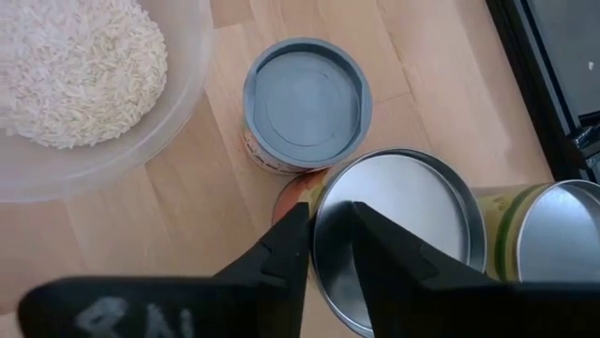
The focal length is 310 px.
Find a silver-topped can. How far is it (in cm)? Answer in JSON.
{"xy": [412, 195], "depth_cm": 12.2}
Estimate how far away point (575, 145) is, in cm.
23.3
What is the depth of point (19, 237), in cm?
16.1
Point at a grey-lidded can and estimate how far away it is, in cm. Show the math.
Location: (307, 103)
Opposite edges: (305, 37), (309, 170)
Size in the image = √((309 − 305)² + (170 − 37)²) = 133 px
True size ≈ 6.2 cm
Distance from the camera = focal length × true size ÷ size in the image = 310 × 6.2 ÷ 133 = 14.5 cm
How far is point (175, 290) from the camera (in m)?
0.034
